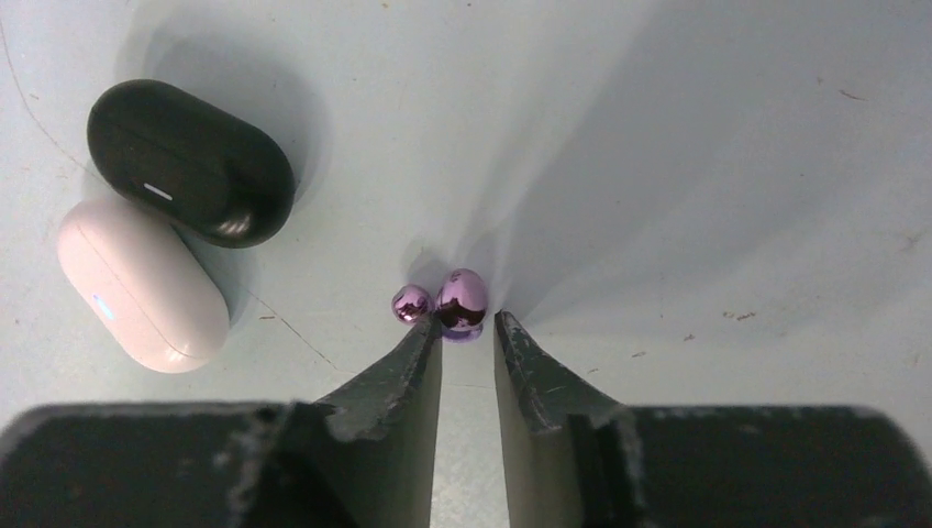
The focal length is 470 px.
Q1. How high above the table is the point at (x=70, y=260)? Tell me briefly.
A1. Relative to the table, the height of the point at (x=70, y=260) is 1.0 in.

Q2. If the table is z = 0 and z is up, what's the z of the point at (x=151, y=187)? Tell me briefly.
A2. Measured up from the table, the point at (x=151, y=187) is at 0.9 in.

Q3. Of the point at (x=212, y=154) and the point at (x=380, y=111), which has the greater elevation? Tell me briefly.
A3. Of the point at (x=212, y=154) and the point at (x=380, y=111), the point at (x=212, y=154) is higher.

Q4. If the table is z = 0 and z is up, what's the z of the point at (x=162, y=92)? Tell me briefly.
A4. Measured up from the table, the point at (x=162, y=92) is at 0.6 in.

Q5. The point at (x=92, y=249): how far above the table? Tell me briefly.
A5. Measured up from the table, the point at (x=92, y=249) is at 1.0 in.

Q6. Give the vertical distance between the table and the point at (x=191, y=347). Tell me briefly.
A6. The point at (x=191, y=347) is 0.8 in above the table.

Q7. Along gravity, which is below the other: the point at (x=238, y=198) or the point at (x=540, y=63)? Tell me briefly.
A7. The one that's lower is the point at (x=540, y=63).

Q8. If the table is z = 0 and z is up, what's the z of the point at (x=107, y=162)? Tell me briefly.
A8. Measured up from the table, the point at (x=107, y=162) is at 0.9 in.

